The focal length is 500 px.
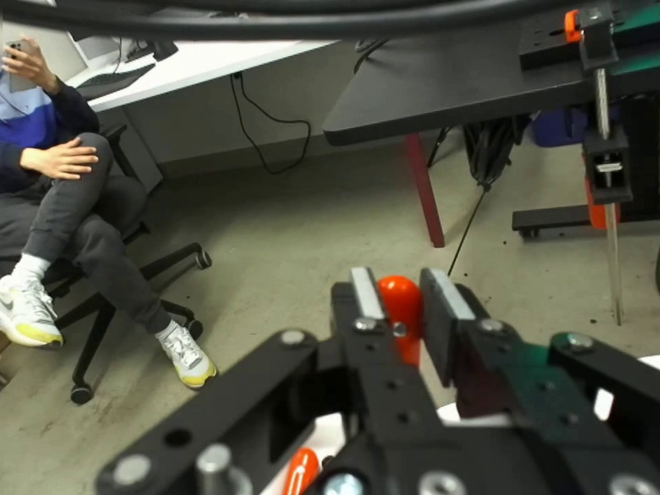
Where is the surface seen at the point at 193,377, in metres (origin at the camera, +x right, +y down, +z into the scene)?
(-0.417, 0.398, 1.516)

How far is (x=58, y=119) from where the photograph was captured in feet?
5.386

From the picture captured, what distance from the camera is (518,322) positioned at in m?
1.370

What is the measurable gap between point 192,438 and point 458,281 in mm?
1547

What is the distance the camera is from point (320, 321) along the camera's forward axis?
1.608 metres

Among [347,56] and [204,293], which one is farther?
[347,56]

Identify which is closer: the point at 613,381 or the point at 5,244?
the point at 613,381

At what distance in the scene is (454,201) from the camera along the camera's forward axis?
1.916 m

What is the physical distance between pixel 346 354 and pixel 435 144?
226.6 centimetres

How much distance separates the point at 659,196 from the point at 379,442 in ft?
5.172

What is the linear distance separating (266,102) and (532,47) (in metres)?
2.255

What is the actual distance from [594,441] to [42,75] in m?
1.755

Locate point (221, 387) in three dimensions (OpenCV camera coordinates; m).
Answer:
(-0.022, 0.029, 0.103)

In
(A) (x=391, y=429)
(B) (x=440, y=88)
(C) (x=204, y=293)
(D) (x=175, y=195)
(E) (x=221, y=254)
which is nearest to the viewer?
(A) (x=391, y=429)

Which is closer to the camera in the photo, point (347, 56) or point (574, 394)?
point (574, 394)

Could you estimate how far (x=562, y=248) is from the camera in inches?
60.41

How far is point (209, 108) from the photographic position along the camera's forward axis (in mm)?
2632

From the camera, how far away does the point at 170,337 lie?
5.100ft

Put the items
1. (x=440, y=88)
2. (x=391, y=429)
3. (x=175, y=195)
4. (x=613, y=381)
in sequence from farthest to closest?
(x=175, y=195), (x=440, y=88), (x=613, y=381), (x=391, y=429)

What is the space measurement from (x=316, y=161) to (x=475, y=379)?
250.7 cm

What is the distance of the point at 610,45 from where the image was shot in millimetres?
304

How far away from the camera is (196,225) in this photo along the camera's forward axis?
8.100 feet

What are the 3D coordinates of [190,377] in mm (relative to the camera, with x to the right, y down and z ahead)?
(-425, 396, 1517)
